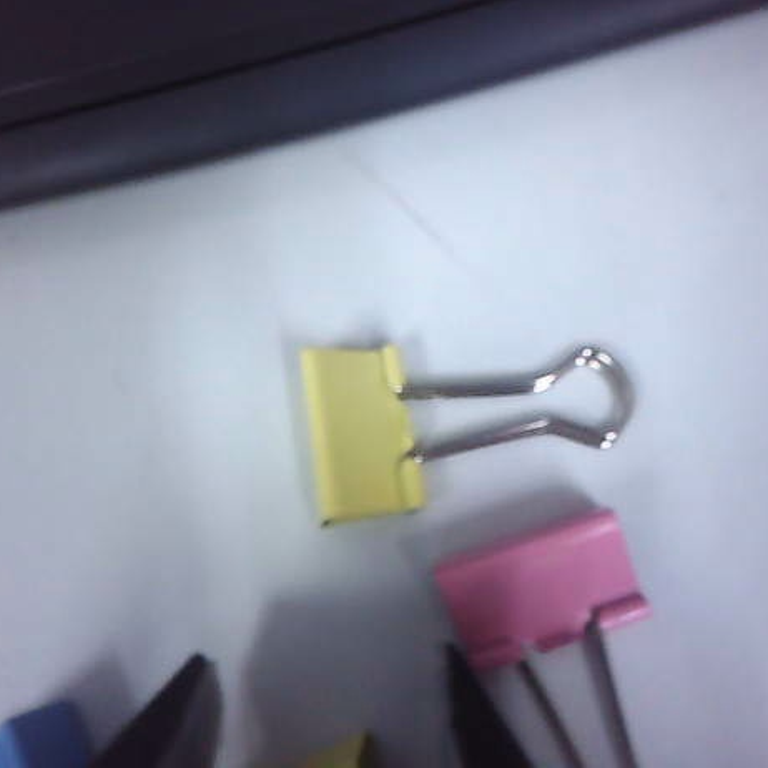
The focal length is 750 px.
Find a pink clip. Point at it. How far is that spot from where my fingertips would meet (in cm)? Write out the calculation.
Where the fingertips would meet: at (327, 673), depth ≈ 9.5 cm
Pink clip: at (526, 592), depth ≈ 9.4 cm
Forward = object depth - fingertip depth = 9.4 - 9.5 = -0.1 cm
Right of the fingertips ≈ 2.5 cm
Down from the fingertips ≈ -1.0 cm
Straight-line distance = sqrt(forward^2 + right^2 + down^2) = sqrt((-0.1)^2 + 2.5^2 + (-1.0)^2) = 2.7 cm
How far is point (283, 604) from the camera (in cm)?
10.4
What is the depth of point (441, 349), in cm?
11.0
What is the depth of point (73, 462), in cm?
11.5
